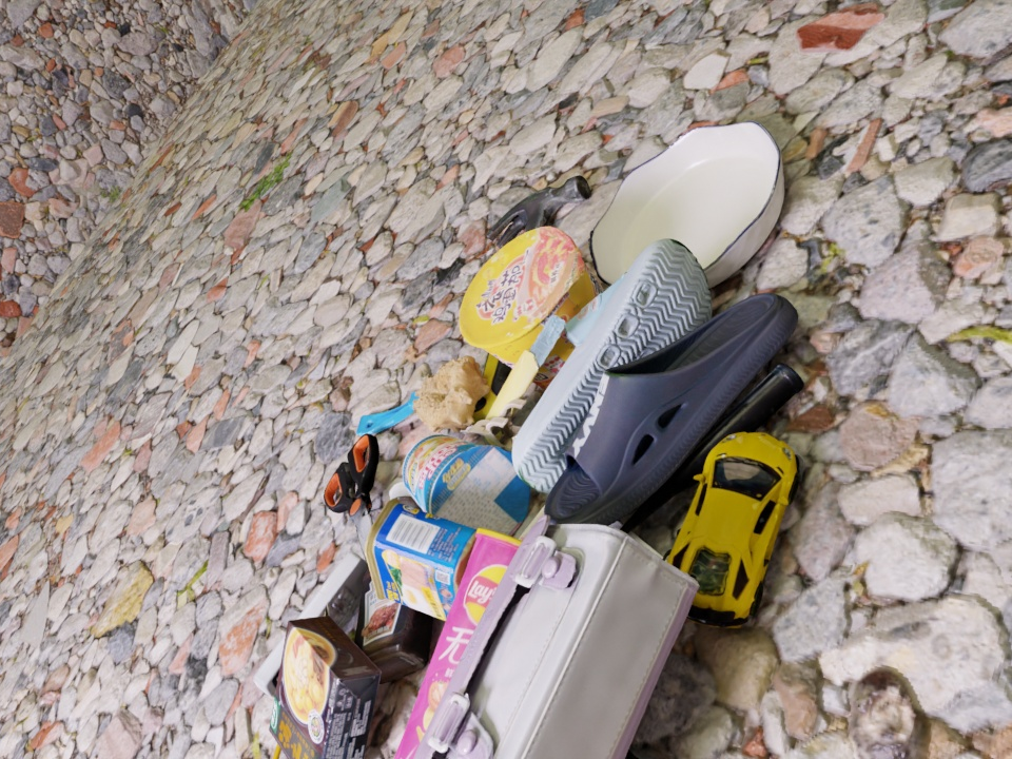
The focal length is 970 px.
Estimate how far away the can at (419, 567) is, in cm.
81.5
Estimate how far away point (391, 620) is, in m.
0.887
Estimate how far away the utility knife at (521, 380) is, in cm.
88.1
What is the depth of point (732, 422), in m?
0.734
